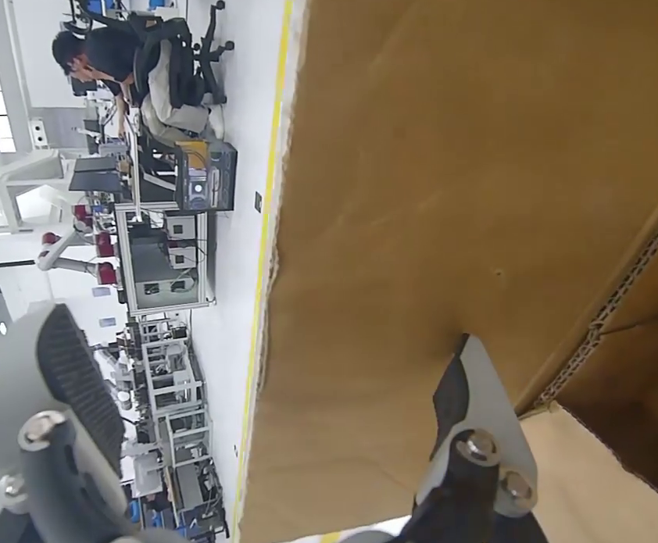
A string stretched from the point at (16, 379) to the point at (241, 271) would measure 2.8 m.
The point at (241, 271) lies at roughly 2.8 m from the camera.
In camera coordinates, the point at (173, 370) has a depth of 4.8 m.
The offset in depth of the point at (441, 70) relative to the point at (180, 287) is -3.4 m.
